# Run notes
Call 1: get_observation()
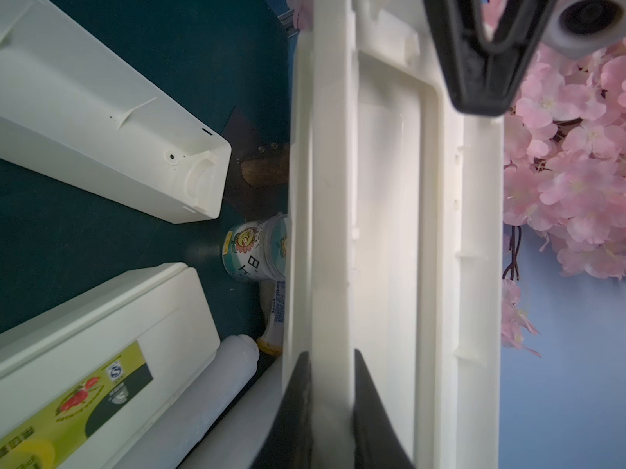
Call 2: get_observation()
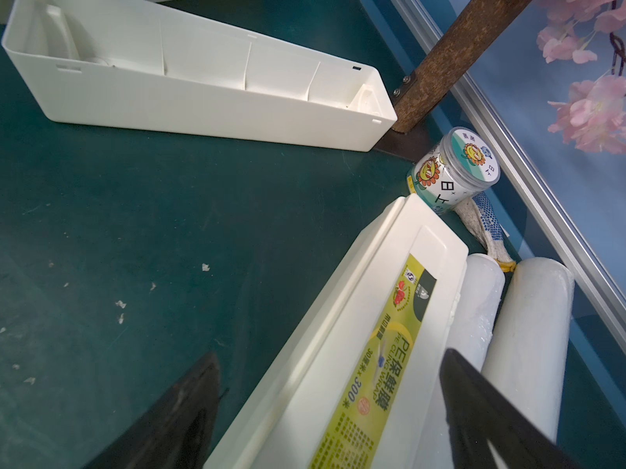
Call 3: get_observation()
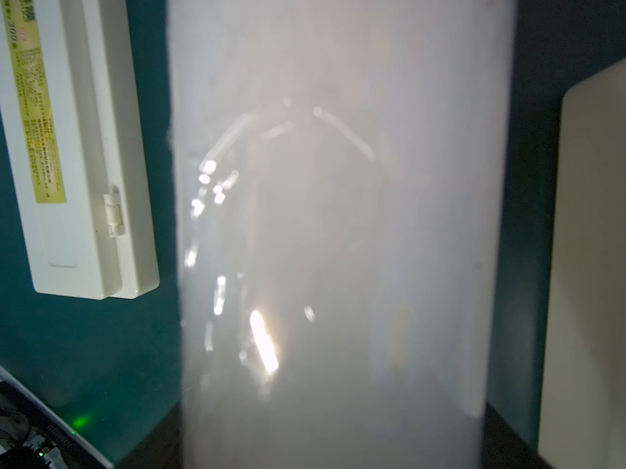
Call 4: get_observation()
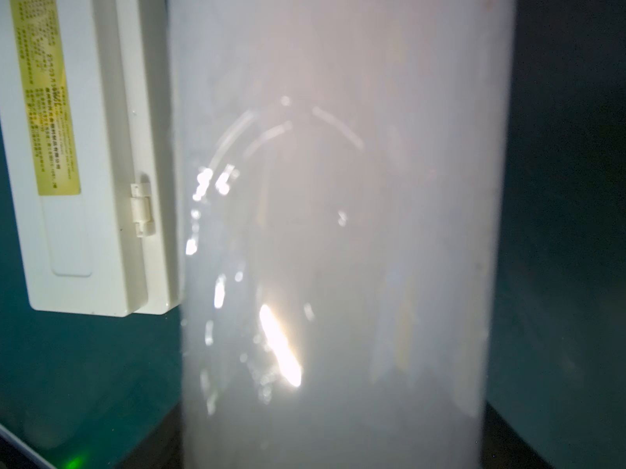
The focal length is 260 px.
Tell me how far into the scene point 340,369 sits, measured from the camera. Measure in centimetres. 7.0 centimeters or so.
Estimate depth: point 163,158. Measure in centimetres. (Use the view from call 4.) Around 14.4 centimeters.
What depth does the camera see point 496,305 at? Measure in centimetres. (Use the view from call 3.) 14.5 centimeters or so.
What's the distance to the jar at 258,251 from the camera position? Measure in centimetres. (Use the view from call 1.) About 34.4 centimeters from the camera.
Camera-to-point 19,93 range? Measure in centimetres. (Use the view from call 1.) It's about 21.0 centimeters away.
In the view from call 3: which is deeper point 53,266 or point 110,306 Point 110,306 is the farther one.
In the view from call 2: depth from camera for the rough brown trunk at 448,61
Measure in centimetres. Looks like 31.2 centimeters.
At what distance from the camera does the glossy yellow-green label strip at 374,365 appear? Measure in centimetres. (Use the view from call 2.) The camera is 16.6 centimeters from the glossy yellow-green label strip at 374,365.
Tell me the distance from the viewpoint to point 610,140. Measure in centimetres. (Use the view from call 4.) Roughly 11.3 centimeters.
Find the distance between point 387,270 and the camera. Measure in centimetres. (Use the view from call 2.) Approximately 19.8 centimeters.
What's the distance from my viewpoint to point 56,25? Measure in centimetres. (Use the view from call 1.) Roughly 18.6 centimeters from the viewpoint.
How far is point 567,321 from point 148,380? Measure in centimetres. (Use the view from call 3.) I get 30.3 centimeters.
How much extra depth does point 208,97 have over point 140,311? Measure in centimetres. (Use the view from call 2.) My estimate is 3.3 centimeters.
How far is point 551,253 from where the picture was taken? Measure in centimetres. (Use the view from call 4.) Somewhere near 12.7 centimeters.
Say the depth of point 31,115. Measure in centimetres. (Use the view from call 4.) 14.5 centimeters or so.
